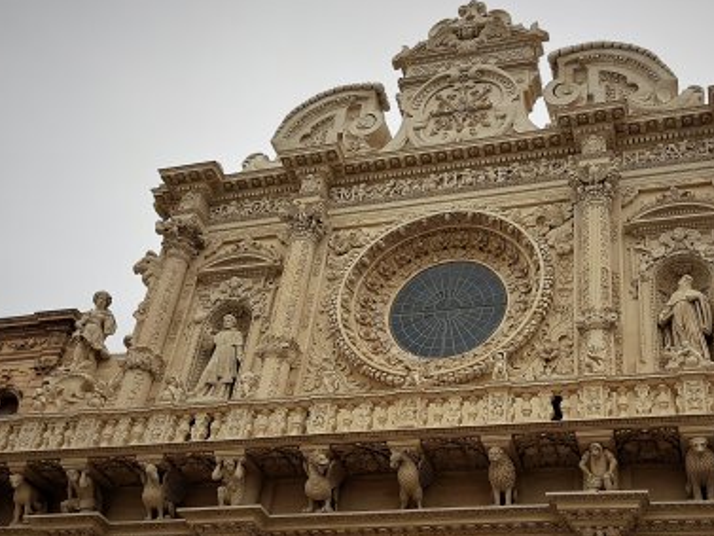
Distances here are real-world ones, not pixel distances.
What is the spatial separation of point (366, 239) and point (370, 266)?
56 centimetres

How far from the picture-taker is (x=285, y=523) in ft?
39.1

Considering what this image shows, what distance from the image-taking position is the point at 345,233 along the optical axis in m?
16.3

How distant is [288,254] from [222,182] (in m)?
2.73

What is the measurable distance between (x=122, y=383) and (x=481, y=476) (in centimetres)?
657

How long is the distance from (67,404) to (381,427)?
19.1ft

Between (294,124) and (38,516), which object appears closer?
(38,516)

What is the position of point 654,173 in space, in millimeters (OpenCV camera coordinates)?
(4842, -1552, 14658)

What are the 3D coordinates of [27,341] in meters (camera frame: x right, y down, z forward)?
(-6.54, 1.48, 19.09)

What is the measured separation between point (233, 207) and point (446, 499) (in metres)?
8.20

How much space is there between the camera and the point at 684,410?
417 inches

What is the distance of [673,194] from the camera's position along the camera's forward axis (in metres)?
14.2

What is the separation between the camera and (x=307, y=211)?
16401 millimetres

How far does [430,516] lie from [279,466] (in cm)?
247

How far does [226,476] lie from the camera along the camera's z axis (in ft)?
40.6

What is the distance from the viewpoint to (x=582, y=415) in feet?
36.2

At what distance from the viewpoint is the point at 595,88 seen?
53.7ft

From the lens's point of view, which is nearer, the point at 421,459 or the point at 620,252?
the point at 421,459

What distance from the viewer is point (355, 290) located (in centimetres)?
1544

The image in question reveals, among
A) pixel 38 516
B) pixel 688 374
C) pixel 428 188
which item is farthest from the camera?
pixel 428 188

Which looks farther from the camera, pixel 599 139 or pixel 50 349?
pixel 50 349

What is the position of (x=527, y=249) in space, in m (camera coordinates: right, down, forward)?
(2.76, -0.31, 14.72)

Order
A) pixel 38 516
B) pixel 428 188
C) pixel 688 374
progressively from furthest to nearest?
pixel 428 188
pixel 38 516
pixel 688 374
